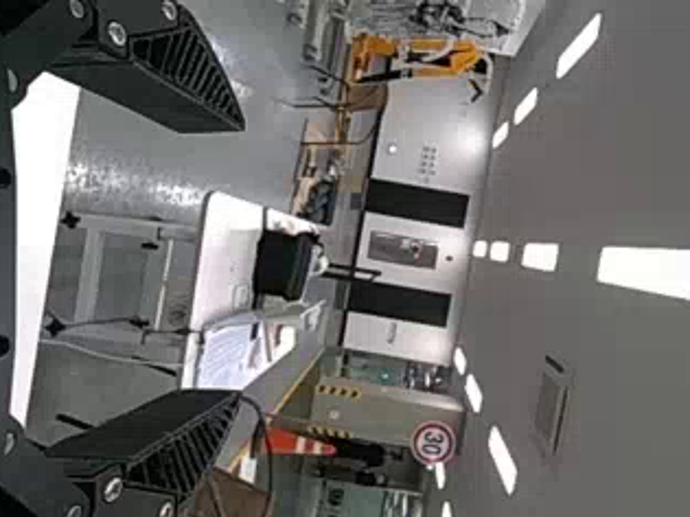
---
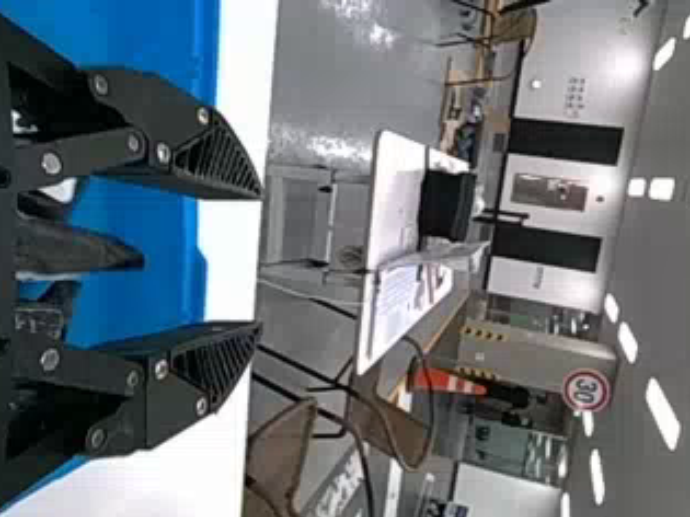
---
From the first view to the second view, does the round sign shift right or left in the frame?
right
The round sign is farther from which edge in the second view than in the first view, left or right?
left
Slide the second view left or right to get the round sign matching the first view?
left
